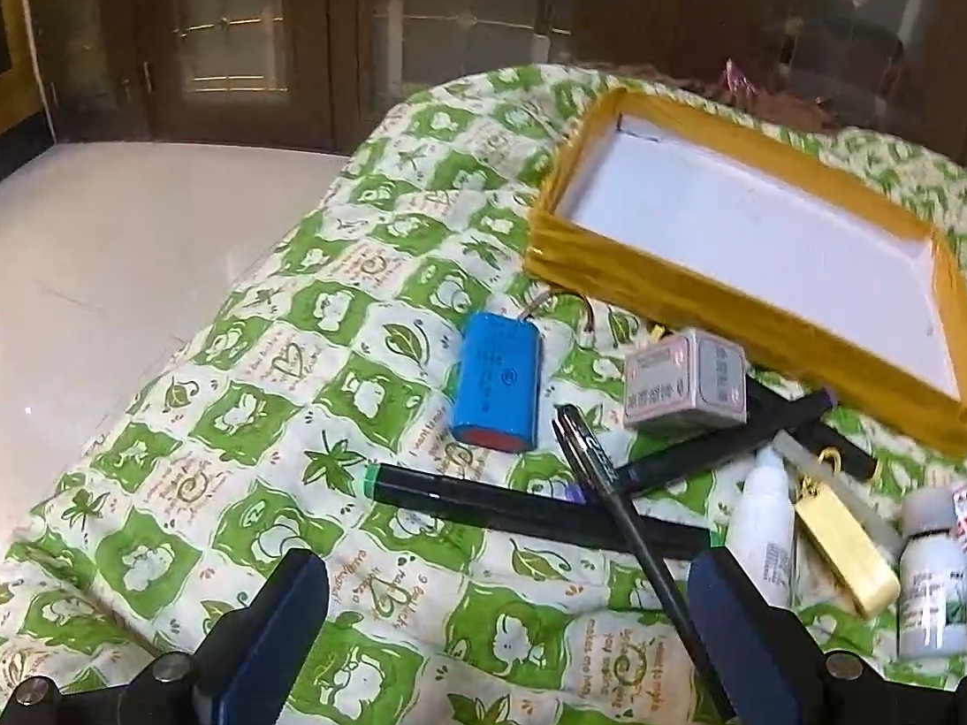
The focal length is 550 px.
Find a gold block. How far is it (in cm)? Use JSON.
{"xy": [844, 558], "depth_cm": 18.2}
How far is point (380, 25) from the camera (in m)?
1.10
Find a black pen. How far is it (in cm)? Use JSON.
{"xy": [628, 509], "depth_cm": 20.4}
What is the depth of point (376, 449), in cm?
22.3
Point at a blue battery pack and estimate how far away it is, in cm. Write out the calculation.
Location: (497, 388)
Endpoints: (456, 376), (541, 388)
Apparent span = sqrt((541 - 456)^2 + (388 - 376)^2) = 86 px
Real span ≈ 3.9 cm
Distance from the camera = focal length * real span / apparent span = 550 * 3.9 / 86 = 24.9 cm
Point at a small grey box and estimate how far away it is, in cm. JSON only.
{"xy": [682, 379], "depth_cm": 21.1}
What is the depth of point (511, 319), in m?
0.26
